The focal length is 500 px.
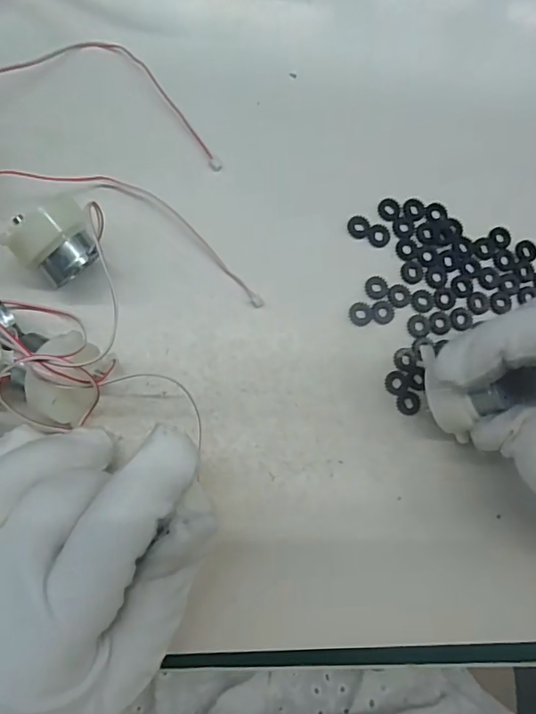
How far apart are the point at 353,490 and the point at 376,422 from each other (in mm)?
32

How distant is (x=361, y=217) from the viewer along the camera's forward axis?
0.24m

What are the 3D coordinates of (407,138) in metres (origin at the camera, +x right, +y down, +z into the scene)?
(0.066, -0.105, 0.263)

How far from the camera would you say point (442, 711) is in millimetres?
314

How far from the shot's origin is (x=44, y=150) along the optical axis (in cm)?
21.7

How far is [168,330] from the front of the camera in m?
0.22

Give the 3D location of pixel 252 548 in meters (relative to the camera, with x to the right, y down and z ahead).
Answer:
(-0.007, 0.081, 0.206)

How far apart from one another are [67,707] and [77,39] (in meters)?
0.27

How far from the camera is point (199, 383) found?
0.704 feet

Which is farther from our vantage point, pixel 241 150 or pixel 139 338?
pixel 241 150

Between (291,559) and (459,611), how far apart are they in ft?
0.25

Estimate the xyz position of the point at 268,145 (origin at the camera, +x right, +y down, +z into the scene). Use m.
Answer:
(-0.001, -0.097, 0.243)

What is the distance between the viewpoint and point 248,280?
0.23 m

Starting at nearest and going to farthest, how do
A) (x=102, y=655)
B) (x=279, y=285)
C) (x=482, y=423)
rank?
(x=102, y=655) → (x=482, y=423) → (x=279, y=285)

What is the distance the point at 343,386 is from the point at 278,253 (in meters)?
0.07

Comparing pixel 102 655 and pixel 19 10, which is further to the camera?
pixel 19 10

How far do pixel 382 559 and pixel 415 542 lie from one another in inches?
0.67

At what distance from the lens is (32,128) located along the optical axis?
219 millimetres

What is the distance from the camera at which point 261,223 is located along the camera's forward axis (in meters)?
0.23

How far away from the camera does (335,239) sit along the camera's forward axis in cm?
24.1

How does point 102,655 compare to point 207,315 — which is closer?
point 102,655

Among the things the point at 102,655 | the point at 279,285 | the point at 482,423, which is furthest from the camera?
the point at 279,285

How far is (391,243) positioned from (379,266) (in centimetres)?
1.3
